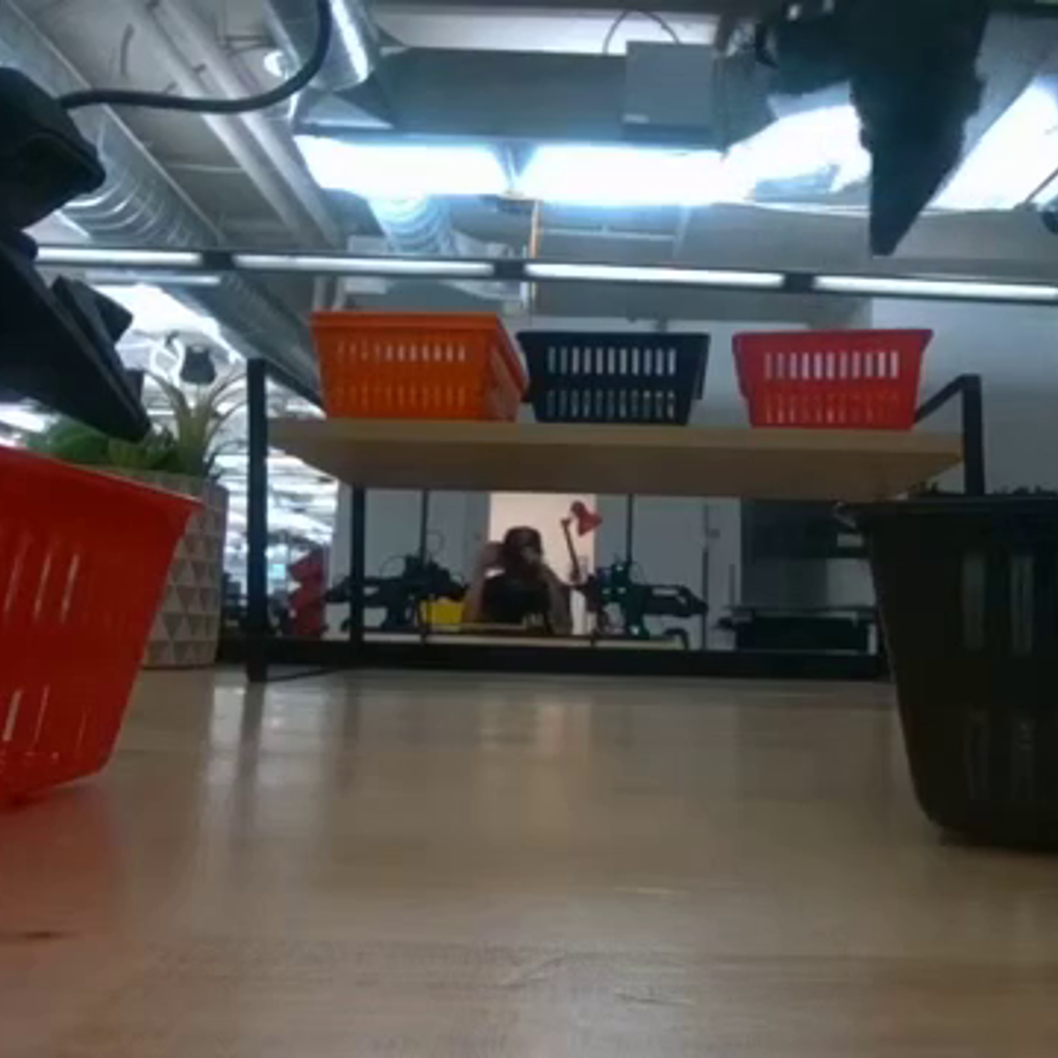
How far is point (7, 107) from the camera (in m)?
0.354
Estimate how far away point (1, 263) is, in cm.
34.7
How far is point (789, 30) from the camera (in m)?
0.515
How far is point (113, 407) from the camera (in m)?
0.365
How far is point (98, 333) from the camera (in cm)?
46.2
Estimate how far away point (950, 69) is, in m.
0.483
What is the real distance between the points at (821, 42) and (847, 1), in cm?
2.3
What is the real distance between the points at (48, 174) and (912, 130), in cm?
41.1
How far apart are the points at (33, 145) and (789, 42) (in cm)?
37.5
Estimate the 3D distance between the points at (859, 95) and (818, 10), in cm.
5.2
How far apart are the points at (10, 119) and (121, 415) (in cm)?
11.4
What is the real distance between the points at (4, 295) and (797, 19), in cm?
40.0
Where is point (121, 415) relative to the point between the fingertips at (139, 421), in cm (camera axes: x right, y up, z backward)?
-0.2, 0.1, 0.9
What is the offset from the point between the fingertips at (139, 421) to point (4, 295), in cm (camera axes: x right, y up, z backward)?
-3.7, 4.4, 2.4
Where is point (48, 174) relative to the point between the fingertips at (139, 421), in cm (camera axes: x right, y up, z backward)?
-4.1, 10.0, -0.8
